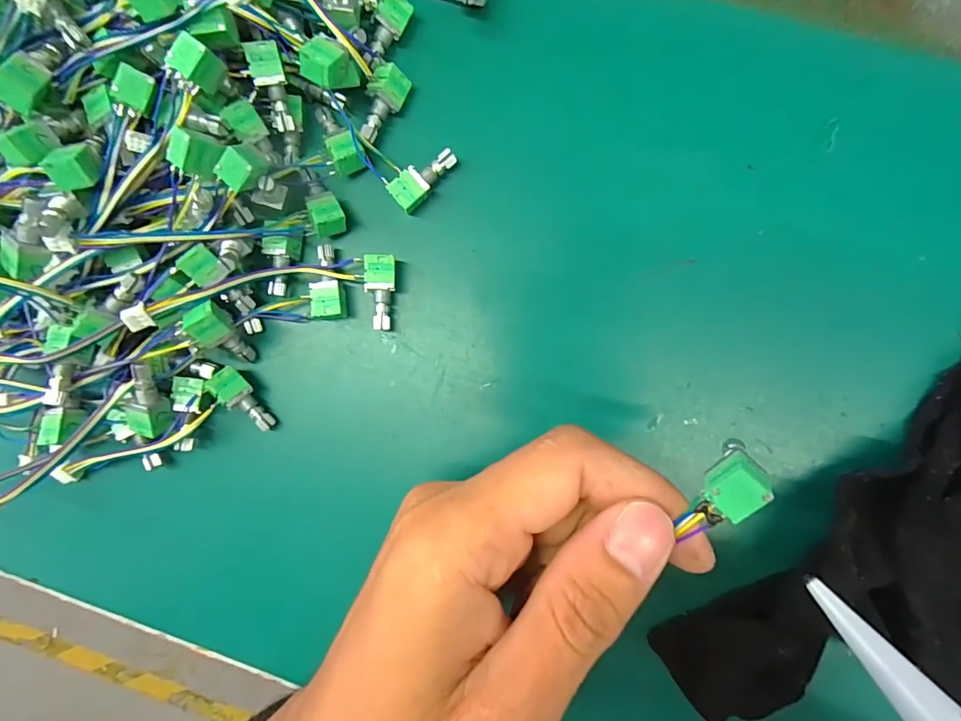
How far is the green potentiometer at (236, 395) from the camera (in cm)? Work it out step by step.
Edges: (217, 369), (272, 429)
Real span ≈ 3.2 cm
Span in the image = √((272 − 217)² + (429 − 369)²) = 81 px
Focal length ≈ 470 px
Distance = focal length × real span ÷ span in the image = 470 × 3.2 ÷ 81 = 18.6 cm
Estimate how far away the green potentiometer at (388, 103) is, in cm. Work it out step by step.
Edges: (398, 67), (364, 139)
Real span ≈ 3.1 cm
Span in the image = √((398 − 364)² + (139 − 67)²) = 80 px
Distance = focal length × real span ÷ span in the image = 470 × 3.1 ÷ 80 = 18.2 cm
